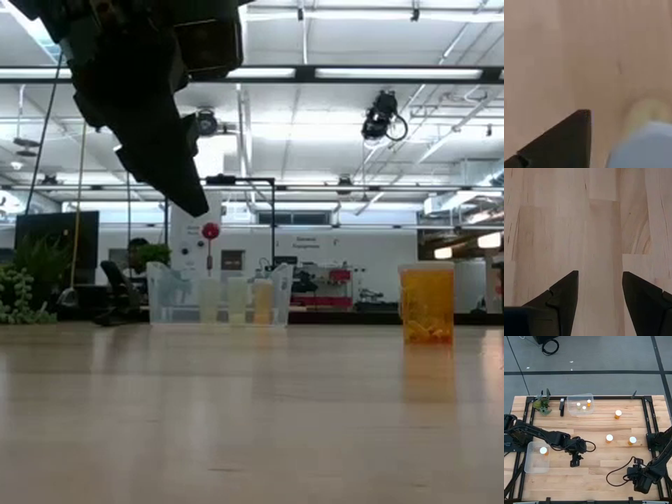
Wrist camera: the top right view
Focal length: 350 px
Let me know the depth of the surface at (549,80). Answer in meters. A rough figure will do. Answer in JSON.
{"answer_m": 0.16}
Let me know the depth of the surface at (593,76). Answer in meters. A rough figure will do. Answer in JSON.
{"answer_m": 0.15}
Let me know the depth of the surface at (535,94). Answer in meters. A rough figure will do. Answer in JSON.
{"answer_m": 0.16}
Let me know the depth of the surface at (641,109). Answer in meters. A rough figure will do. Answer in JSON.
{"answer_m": 0.15}
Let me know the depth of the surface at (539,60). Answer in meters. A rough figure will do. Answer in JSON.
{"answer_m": 0.16}
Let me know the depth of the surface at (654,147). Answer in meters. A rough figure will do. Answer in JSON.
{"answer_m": 0.09}
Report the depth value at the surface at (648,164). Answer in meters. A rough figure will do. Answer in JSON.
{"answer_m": 0.09}
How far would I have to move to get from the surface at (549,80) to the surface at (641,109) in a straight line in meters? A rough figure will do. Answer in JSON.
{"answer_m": 0.04}
